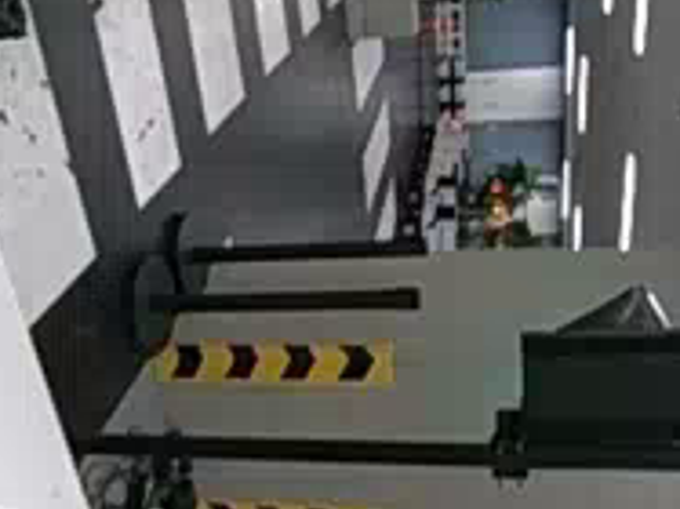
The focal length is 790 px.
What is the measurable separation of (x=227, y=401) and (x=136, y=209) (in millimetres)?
708

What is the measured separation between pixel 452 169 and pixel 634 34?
361.9 centimetres

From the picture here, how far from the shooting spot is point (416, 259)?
3086 millimetres

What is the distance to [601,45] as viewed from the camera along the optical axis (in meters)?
10.298

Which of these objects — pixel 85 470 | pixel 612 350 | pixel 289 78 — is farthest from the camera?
pixel 289 78

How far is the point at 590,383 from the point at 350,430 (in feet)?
3.725

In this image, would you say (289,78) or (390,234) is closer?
(289,78)

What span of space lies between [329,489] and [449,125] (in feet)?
36.625

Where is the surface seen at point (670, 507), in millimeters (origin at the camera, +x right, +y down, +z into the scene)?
(1059, 812, 2516)

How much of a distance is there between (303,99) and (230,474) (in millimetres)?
2658

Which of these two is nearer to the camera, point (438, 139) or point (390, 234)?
point (390, 234)

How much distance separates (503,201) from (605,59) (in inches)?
88.14

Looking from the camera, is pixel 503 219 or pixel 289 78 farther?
pixel 503 219

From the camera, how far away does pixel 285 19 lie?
4.418 metres

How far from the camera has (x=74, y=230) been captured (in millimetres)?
2130

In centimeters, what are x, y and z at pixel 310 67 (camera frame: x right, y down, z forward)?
(-18.6, -118.2, 501.6)

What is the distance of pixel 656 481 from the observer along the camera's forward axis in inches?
97.97

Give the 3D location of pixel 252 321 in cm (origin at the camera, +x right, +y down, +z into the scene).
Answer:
(-29.7, 23.0, 267.7)

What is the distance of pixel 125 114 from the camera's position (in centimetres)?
245.7

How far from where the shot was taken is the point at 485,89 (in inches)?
564.50

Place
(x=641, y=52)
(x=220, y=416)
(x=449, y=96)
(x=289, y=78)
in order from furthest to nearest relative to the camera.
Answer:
(x=449, y=96) > (x=641, y=52) > (x=289, y=78) > (x=220, y=416)

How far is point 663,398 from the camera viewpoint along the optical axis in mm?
1593

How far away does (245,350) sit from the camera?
2.580 metres
